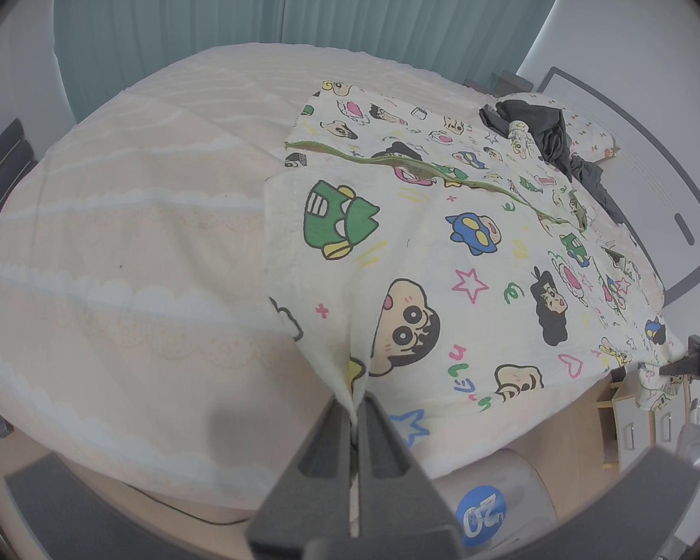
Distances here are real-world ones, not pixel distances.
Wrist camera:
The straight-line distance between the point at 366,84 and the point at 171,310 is 22in.
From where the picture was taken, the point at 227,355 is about 4in away.
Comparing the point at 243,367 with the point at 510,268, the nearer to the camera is the point at 243,367.
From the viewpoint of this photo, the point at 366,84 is 15in away.
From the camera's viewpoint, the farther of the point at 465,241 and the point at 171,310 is the point at 465,241.
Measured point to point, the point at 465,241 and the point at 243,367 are 6in apart.
